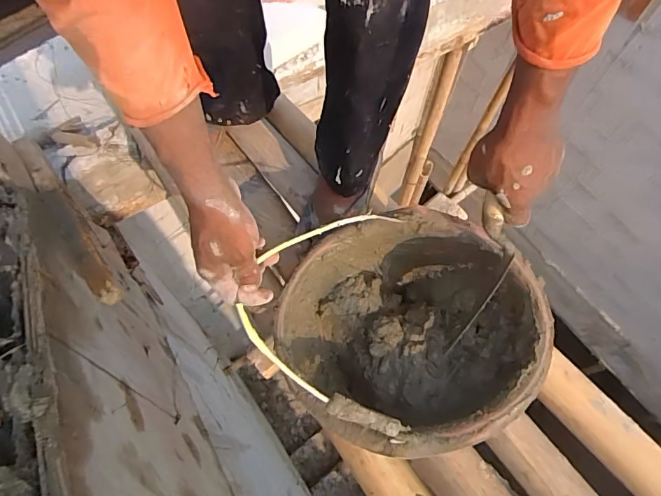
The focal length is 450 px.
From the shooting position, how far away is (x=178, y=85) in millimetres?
350

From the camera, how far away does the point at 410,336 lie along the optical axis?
1.883ft

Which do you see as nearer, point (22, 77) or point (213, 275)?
point (213, 275)

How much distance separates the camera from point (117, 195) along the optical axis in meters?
1.092

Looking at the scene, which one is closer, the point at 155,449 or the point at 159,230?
the point at 155,449

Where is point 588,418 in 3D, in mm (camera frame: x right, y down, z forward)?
(349, 231, 613)

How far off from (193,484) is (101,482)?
24.5 centimetres

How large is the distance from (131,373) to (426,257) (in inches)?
16.62

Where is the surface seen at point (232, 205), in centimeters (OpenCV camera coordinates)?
(-8.7, -3.7, 40.0)

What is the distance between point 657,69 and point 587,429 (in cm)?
215.6

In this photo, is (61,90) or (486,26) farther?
(486,26)

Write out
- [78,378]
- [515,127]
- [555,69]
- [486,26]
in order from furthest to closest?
[486,26] > [78,378] > [515,127] > [555,69]

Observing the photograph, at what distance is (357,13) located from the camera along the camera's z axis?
43.8cm

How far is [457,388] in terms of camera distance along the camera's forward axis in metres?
0.544

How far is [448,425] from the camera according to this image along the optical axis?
466mm

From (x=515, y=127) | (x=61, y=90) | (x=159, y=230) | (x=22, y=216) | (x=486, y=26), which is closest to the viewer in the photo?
(x=515, y=127)

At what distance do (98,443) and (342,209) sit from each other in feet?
1.528

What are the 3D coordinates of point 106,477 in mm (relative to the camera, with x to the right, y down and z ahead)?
(-175, 179, 352)

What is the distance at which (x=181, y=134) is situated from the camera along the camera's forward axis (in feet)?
1.204

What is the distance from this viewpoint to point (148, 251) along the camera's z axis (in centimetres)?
192.6

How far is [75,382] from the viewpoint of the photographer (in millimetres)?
418

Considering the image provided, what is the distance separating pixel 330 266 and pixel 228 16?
0.362 m

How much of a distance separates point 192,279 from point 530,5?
2.247 meters
